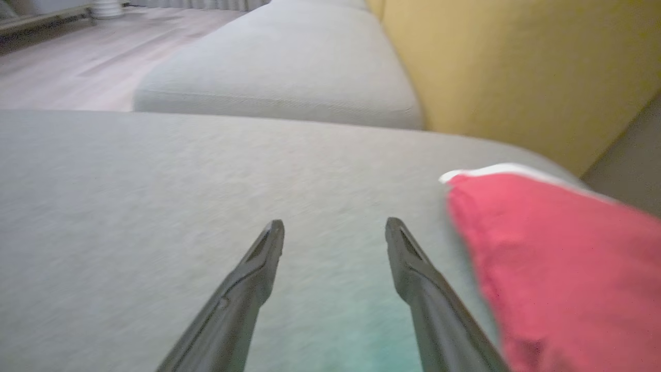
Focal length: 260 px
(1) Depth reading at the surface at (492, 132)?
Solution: 0.430 m
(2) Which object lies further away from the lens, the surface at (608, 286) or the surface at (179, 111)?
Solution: the surface at (179, 111)
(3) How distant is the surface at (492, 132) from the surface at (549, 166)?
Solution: 0.134 m
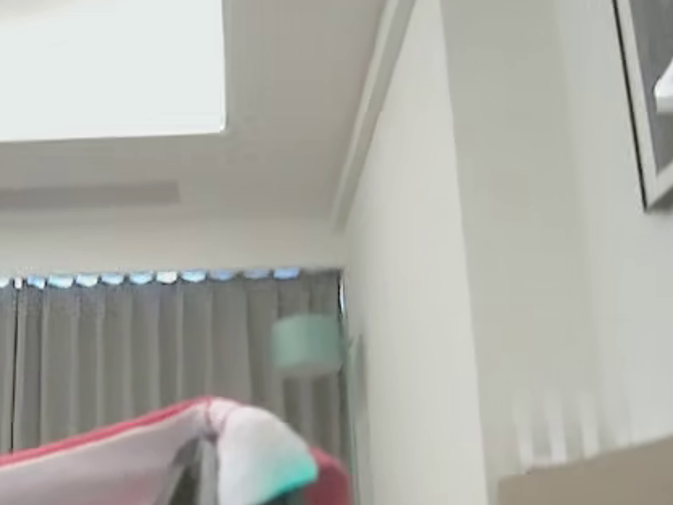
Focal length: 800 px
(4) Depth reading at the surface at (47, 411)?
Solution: 3.559 m
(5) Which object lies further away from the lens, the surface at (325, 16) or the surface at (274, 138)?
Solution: the surface at (274, 138)
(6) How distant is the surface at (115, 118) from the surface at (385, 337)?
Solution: 1.370 m
